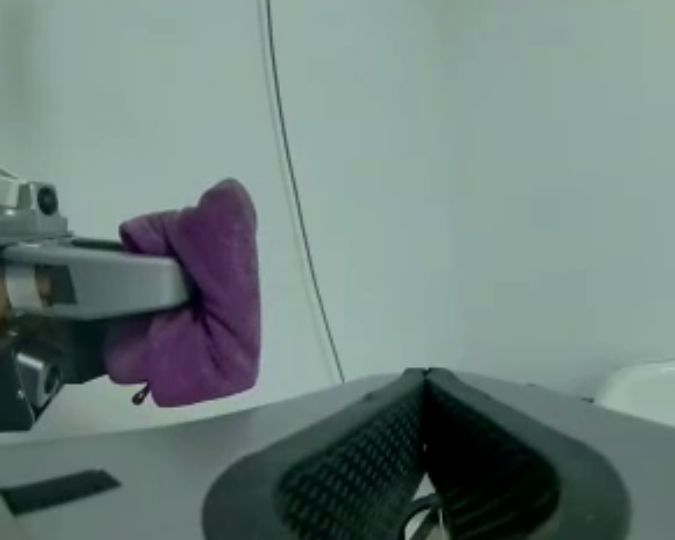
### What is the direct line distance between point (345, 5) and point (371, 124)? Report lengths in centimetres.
~29.9 cm

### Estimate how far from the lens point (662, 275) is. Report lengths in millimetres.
Roughly 757 mm from the viewpoint.

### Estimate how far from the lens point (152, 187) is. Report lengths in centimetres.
Looks like 46.6 cm.

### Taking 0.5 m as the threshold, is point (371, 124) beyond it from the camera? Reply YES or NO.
YES

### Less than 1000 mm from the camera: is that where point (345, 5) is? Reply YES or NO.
YES

